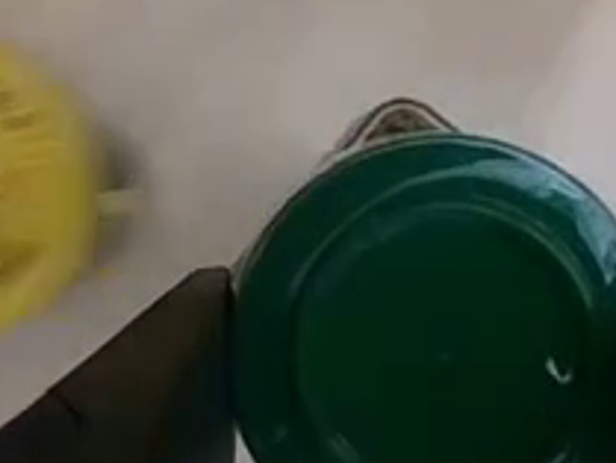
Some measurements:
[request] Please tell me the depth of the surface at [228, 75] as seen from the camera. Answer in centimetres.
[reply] 26.1 cm
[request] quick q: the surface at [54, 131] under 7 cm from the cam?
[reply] no
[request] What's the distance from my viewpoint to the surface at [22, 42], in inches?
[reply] 10.1 in
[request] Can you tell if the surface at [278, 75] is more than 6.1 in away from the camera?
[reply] yes
